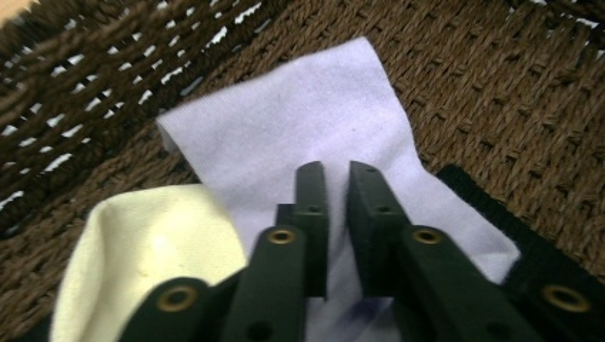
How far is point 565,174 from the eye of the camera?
133 mm

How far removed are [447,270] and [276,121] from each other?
6.7cm

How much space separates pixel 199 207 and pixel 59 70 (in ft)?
0.237

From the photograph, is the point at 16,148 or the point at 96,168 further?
the point at 96,168

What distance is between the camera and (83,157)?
14.1 centimetres

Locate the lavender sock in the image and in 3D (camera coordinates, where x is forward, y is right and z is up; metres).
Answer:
[314,121], at (0.105, 0.004, 0.017)

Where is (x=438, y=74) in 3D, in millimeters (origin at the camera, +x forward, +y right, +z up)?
(154, 68, 48)

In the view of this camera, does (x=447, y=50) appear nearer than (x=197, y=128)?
No

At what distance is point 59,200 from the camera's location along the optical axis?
137mm

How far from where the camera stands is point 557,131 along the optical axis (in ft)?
0.461

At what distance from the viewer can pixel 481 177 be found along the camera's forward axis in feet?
0.440

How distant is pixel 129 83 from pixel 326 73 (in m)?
0.091

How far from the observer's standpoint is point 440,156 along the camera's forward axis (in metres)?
0.139

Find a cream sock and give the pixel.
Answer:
[143, 250]

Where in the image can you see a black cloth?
(491, 210)

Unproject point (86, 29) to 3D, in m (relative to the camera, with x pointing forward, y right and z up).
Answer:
(0.110, -0.078, 0.051)

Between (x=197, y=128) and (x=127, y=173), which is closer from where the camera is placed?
(x=197, y=128)

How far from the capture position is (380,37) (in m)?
0.164

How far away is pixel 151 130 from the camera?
5.85 inches

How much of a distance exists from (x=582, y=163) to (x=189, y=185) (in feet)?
0.551
